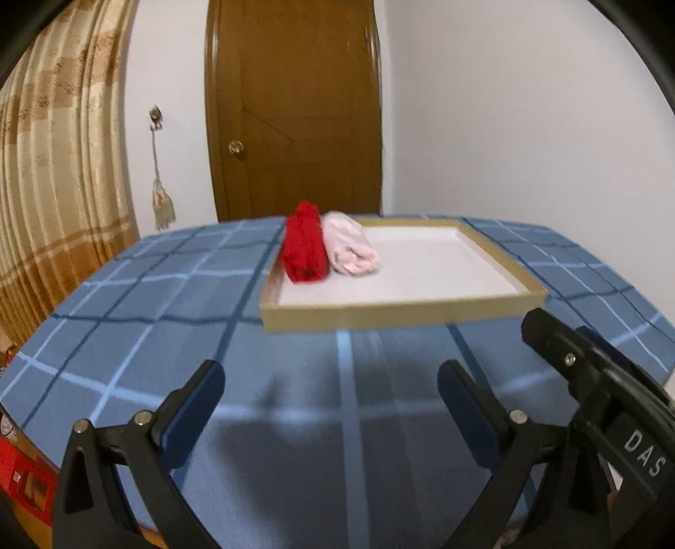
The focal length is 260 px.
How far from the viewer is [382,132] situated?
1.243m

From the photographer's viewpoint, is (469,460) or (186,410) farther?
(469,460)

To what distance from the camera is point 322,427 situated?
0.145 metres

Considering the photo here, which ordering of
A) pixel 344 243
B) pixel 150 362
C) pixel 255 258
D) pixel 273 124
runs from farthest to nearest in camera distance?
pixel 273 124 → pixel 255 258 → pixel 344 243 → pixel 150 362

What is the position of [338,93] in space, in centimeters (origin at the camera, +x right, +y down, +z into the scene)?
(4.8, -100.4, 105.3)

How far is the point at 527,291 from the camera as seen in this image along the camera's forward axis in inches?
9.92

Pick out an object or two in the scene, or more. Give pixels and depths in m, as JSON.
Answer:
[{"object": "wooden door", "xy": [295, 118], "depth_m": 1.058}, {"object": "drawer", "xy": [396, 315], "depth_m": 0.217}, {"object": "pink underwear", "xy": [349, 251], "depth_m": 0.299}, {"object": "blue checked tablecloth", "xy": [168, 338], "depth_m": 0.216}, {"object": "red underwear", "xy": [304, 249], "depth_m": 0.283}]

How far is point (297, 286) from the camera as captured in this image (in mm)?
297

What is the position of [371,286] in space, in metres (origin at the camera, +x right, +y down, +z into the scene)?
(0.047, -0.002, 0.293)

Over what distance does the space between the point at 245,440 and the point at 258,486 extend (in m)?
0.034

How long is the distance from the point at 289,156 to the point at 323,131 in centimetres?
22.4

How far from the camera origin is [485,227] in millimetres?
511

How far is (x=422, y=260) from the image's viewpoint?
35.1 cm

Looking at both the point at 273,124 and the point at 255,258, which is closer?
the point at 255,258

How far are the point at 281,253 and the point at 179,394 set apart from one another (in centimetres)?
26.1

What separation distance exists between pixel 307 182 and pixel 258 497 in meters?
1.315

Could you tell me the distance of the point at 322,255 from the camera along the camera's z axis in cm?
29.7

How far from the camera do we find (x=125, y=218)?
0.899 meters
